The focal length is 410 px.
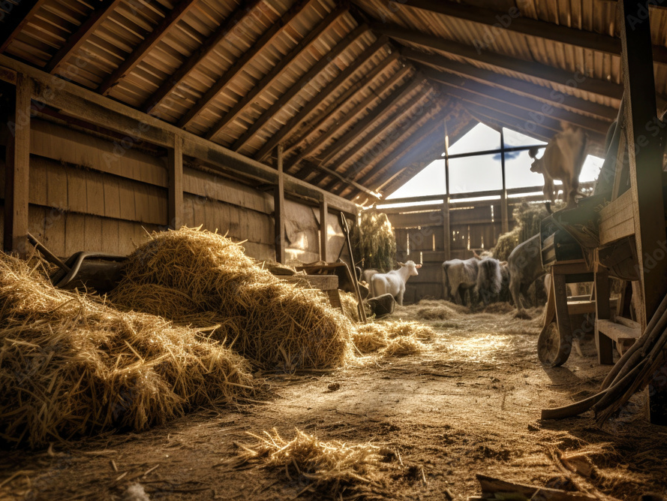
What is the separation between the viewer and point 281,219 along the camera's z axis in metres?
8.32

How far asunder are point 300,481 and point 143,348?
1536mm

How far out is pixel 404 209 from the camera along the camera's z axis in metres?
13.5

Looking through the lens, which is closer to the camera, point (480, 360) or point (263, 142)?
point (480, 360)

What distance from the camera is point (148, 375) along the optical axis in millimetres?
2343

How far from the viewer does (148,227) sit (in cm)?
593

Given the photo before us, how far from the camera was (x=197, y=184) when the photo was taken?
693 cm

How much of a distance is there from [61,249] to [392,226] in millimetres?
10094

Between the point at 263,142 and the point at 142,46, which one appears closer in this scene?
the point at 142,46

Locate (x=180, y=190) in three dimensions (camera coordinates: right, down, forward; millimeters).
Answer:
(-2251, -886, 6033)

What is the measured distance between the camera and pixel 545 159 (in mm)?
5230

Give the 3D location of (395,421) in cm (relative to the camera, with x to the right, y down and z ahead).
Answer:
(33, 91, 215)

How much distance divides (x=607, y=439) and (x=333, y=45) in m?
6.96

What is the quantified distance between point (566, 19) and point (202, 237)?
4530 millimetres

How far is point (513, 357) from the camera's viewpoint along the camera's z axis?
4094mm

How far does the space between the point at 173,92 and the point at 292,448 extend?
5.34m

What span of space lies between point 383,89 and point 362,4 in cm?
237

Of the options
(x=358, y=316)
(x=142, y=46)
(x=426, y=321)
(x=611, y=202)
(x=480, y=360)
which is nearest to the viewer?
(x=611, y=202)

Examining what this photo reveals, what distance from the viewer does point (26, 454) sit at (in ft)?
6.00

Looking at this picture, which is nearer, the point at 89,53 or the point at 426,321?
the point at 89,53

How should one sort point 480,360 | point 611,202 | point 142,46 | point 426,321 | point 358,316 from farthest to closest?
point 426,321 → point 358,316 → point 142,46 → point 480,360 → point 611,202

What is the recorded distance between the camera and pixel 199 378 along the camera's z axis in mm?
2709

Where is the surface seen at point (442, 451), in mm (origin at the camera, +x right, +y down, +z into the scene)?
(468, 859, 1726)
